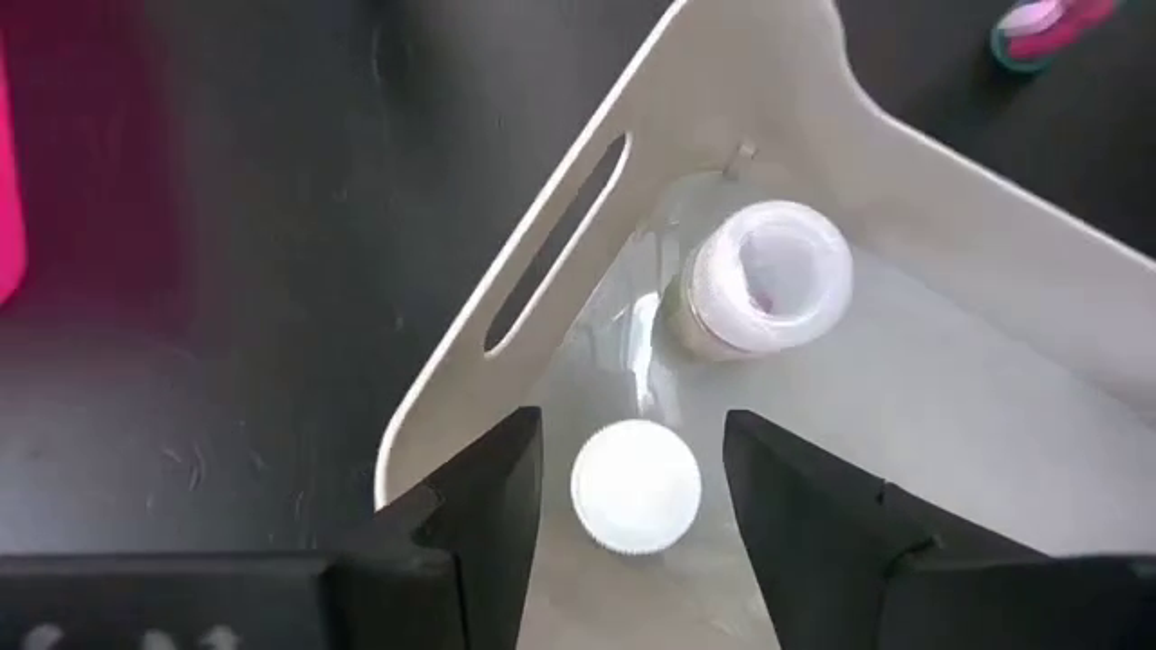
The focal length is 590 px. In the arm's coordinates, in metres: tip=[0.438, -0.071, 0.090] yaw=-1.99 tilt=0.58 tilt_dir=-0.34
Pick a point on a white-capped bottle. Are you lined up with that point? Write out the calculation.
White-capped bottle: at (636, 486)
Going straight down, the gripper lands at: (635, 435)
Gap right in the picture ≈ 0.000 m
Gap up in the picture ≈ -0.010 m
Picture right, in the arm's axes = (cos(yaw), sin(yaw)) = (cos(-1.99), sin(-1.99)) = (-0.407, -0.913)
Picture up, in the arm's axes = (-sin(yaw), cos(yaw)) = (0.913, -0.407)
Move = gap right · picture right + gap up · picture up = 0.000 · (-0.407, -0.913) + (-0.010) · (0.913, -0.407) = (-0.009, 0.004) m
New position = tip + move = (0.438, -0.071) + (-0.009, 0.004) = (0.429, -0.067) m
Length of the move = √((-0.009)² + 0.004²) = 0.010 m
Lined up (within 0.02 m)? 0.010 < 0.02, so yes
